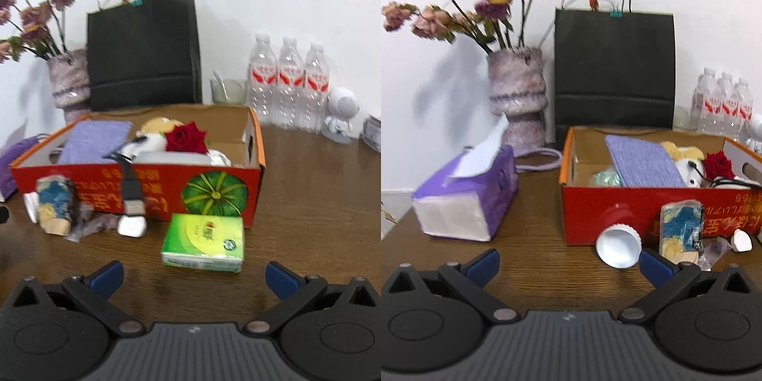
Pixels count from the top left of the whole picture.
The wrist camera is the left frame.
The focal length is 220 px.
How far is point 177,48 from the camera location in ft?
1.207

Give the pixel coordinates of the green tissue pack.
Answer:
(204, 242)

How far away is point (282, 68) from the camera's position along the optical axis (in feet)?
1.302

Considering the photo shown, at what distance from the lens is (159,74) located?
40.9 cm

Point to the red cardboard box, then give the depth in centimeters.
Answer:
[147, 188], 20.3 centimeters

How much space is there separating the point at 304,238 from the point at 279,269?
110 millimetres

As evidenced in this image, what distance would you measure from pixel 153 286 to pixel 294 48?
52.7 centimetres

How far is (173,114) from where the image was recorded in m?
0.385

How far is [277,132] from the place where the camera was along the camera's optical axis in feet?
1.488

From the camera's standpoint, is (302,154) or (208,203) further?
(302,154)

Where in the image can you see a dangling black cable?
(130, 181)

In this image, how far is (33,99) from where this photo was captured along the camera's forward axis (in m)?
0.619

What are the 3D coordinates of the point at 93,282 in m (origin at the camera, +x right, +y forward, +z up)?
(-0.046, 0.089, -0.042)

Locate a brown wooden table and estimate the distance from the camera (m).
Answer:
(326, 211), 0.228 m

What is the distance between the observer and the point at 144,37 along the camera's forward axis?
0.372m

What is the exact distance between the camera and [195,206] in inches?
8.08

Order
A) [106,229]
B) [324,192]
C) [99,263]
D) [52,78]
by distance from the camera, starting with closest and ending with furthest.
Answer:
[99,263] → [106,229] → [324,192] → [52,78]

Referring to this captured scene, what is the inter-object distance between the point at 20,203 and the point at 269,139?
0.480 m

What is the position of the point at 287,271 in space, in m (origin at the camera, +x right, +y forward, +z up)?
(0.051, 0.102, -0.042)

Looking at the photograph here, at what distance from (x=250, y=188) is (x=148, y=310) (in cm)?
13.0
